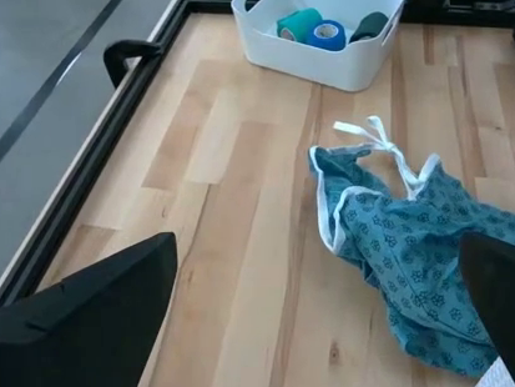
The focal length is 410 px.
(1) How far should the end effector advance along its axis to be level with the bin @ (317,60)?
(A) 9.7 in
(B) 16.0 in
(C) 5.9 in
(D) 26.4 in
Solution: (B) 16.0 in
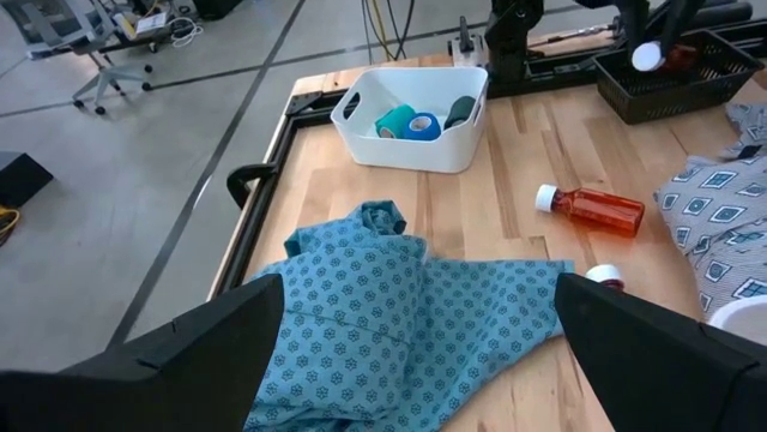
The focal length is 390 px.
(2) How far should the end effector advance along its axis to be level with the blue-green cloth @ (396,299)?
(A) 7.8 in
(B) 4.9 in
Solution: (A) 7.8 in
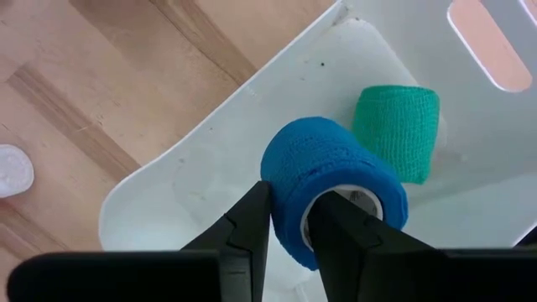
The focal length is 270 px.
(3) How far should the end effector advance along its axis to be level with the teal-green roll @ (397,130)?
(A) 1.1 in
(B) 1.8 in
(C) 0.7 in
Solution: (B) 1.8 in
